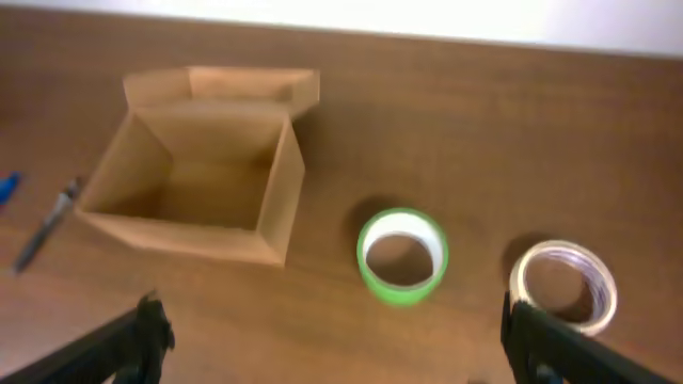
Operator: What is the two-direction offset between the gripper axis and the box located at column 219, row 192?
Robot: The alignment correction needed for the box located at column 219, row 192 in the end effector's frame is 6.3 inches to the left and 4.7 inches down.
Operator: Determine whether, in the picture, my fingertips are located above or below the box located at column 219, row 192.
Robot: The fingertips appear below the box located at column 219, row 192 in the picture.
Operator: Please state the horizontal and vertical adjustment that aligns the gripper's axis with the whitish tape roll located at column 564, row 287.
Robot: The alignment correction needed for the whitish tape roll located at column 564, row 287 in the gripper's frame is 9.4 inches to the right and 6.9 inches down.
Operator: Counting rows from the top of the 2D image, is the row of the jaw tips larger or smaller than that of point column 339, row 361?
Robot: The row number is smaller for the jaw tips.
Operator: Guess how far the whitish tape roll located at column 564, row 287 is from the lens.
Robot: It's roughly 14.4 inches from the lens.
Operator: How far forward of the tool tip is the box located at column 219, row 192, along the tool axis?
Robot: 13.4 inches more.
